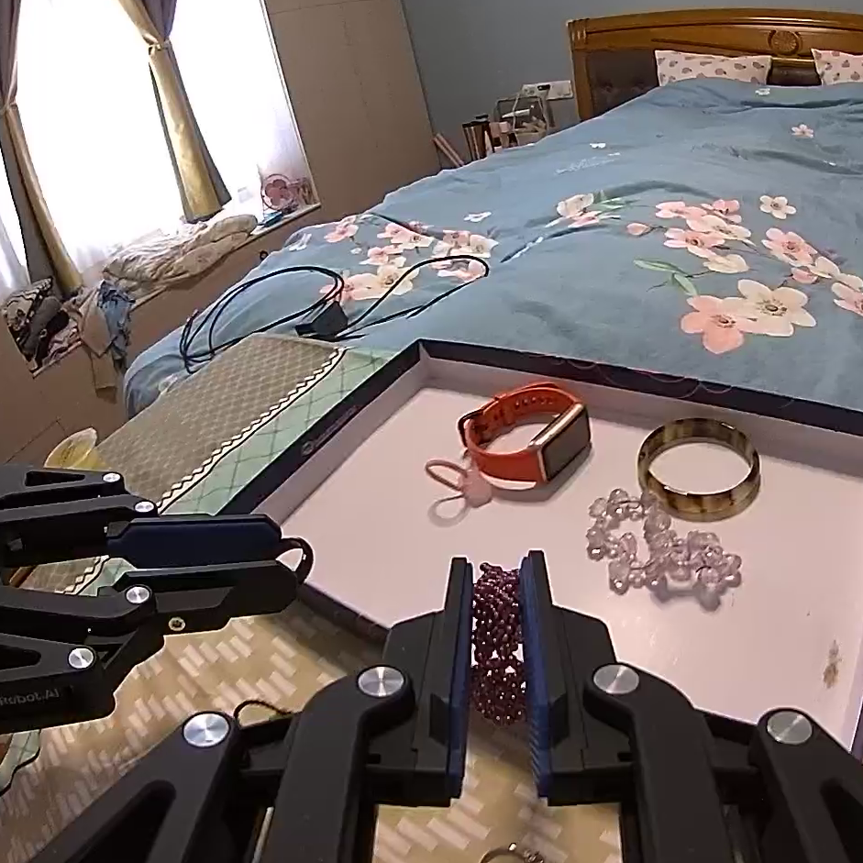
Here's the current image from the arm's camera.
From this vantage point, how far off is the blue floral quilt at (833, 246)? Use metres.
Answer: 0.656 metres
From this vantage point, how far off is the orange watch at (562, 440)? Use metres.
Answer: 0.282 metres
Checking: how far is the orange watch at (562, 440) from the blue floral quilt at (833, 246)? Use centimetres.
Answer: 64.0 centimetres
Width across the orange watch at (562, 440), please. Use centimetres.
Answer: 6.3 centimetres
